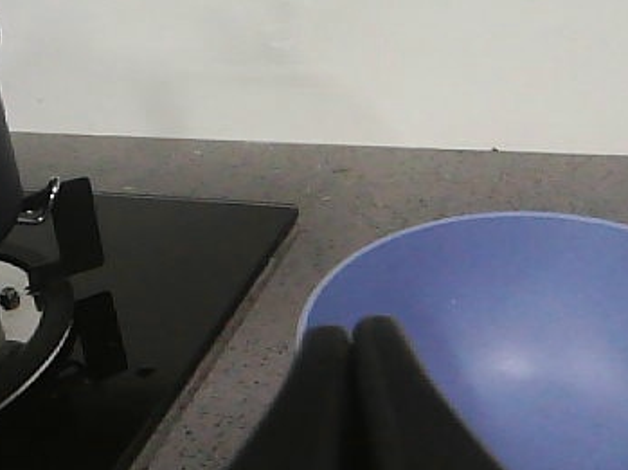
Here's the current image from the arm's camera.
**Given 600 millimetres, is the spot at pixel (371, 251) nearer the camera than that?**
Yes.

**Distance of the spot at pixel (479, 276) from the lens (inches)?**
14.0 inches.

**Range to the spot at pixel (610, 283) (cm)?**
33.2 centimetres.

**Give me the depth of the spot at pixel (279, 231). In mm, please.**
489 millimetres.

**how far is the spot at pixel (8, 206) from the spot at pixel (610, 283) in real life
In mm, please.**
250 millimetres.

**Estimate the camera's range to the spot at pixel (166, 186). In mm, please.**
568 millimetres.

